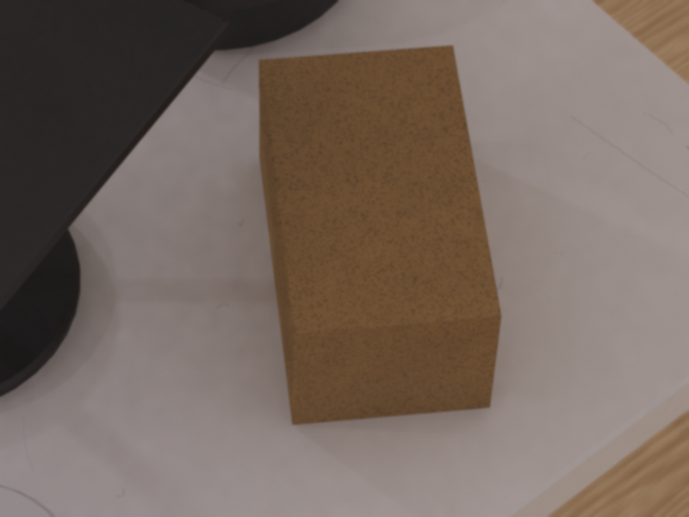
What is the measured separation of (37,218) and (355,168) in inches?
6.18

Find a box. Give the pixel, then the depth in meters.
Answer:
(376, 235), 1.075 meters

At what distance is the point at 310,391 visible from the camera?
108.5cm

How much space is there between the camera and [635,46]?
48.20 inches

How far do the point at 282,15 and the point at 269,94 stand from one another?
9.7 centimetres

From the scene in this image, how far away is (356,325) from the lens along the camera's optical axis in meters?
1.050

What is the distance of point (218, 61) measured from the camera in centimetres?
121.4

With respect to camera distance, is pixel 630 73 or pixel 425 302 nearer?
pixel 425 302

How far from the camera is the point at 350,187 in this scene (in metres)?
1.089

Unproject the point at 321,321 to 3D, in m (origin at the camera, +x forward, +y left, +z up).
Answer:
(1.051, 0.009, -0.025)

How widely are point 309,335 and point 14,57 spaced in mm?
157

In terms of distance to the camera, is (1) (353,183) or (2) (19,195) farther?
(1) (353,183)

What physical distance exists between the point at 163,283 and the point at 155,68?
13.8cm

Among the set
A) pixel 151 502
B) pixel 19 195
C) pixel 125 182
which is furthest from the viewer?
pixel 125 182

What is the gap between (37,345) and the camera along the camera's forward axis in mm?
1115

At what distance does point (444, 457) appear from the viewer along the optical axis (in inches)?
43.22

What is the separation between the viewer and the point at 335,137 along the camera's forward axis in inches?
43.42

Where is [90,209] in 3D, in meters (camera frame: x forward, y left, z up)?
(1.165, 0.109, 0.021)
